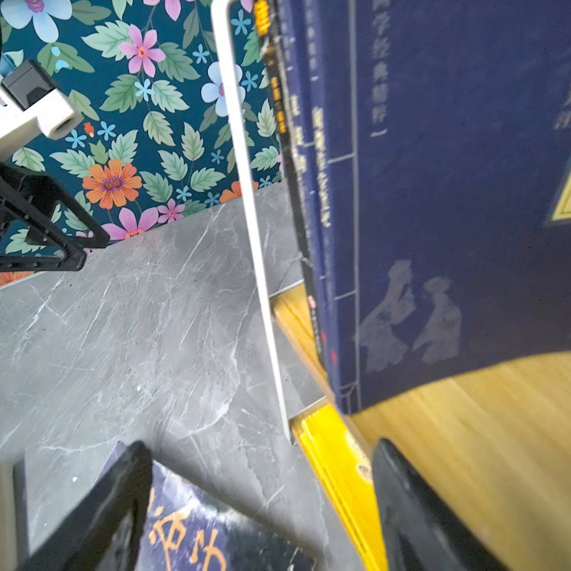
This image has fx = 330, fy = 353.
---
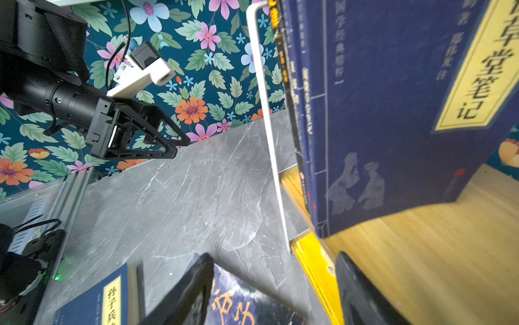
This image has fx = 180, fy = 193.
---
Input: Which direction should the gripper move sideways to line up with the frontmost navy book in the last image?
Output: Right.
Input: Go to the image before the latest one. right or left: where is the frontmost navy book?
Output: Right.
